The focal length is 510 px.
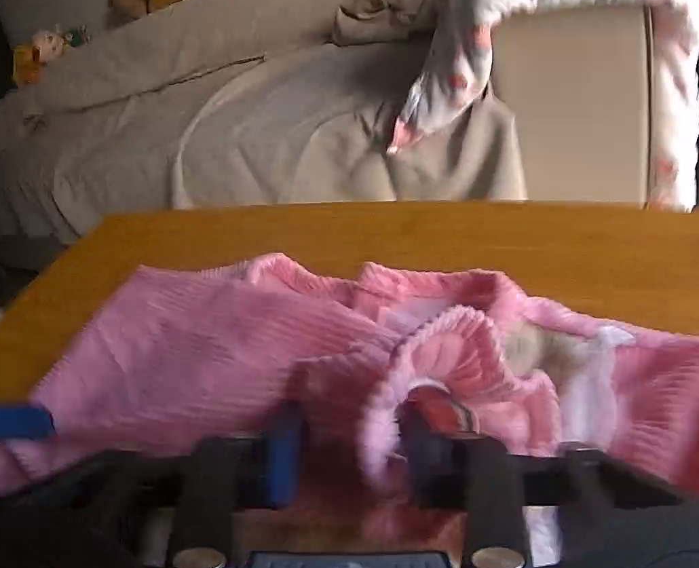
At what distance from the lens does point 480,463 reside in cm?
8.0

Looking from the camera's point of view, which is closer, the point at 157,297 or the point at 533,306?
the point at 533,306

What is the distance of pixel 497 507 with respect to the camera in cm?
6.5

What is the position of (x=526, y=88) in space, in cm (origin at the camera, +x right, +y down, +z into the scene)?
(24.3, -26.9, 62.3)

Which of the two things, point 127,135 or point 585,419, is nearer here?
point 585,419

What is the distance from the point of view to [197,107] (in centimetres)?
103.9

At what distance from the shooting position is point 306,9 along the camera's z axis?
1259mm

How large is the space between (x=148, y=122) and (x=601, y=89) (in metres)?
1.01

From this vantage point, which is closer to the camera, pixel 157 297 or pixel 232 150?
pixel 157 297

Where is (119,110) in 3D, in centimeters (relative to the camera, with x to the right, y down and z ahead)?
(-73.6, -55.6, 142.2)

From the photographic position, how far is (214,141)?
91.2 cm

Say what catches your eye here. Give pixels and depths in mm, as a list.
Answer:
- frilled sleeve cuff [445, 370]: 147 mm
- beige sofa [275, 105]: 905 mm

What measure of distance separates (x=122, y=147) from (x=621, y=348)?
1.19 m

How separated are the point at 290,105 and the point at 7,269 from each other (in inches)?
57.99

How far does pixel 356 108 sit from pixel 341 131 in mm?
49

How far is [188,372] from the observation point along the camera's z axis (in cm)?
20.1

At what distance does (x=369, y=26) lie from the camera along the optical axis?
1.07 meters

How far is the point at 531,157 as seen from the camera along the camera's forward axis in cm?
68.9
